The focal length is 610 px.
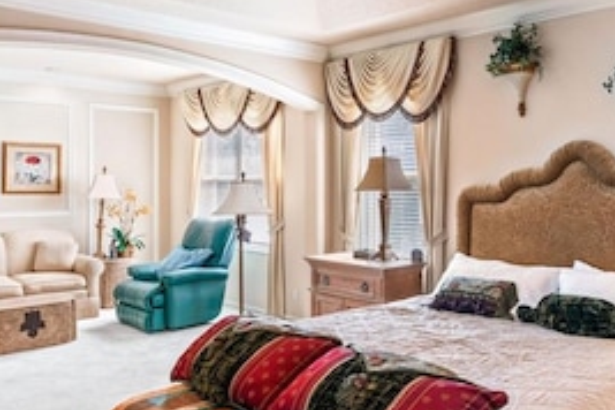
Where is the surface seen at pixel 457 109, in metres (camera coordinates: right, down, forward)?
(1.25, -0.78, 4.94)

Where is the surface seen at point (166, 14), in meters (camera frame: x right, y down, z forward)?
(-1.07, -1.51, 5.22)

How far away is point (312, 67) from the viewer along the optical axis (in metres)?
6.17

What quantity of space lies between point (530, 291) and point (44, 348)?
15.1ft

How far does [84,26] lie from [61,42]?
0.23 metres

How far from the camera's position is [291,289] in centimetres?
658

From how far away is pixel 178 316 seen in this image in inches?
267

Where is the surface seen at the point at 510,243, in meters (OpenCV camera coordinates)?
(1.53, 0.29, 4.39)

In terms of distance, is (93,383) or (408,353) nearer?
(408,353)

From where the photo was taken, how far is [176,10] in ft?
16.9

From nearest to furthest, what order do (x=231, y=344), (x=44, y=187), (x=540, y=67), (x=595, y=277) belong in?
(x=231, y=344), (x=595, y=277), (x=540, y=67), (x=44, y=187)

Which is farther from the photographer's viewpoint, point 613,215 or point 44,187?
point 44,187

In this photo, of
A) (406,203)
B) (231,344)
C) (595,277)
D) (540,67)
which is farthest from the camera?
(406,203)

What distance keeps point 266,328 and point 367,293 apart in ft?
7.09

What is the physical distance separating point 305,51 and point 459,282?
3.06 m

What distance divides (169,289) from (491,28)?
4.16 m

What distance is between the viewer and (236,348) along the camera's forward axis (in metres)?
2.76

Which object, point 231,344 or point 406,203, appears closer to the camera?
point 231,344

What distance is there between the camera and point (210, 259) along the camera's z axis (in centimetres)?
722

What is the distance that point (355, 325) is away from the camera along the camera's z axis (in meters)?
3.50

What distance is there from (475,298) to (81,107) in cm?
673

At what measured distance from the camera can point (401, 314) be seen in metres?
3.78

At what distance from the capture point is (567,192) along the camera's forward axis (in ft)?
13.4
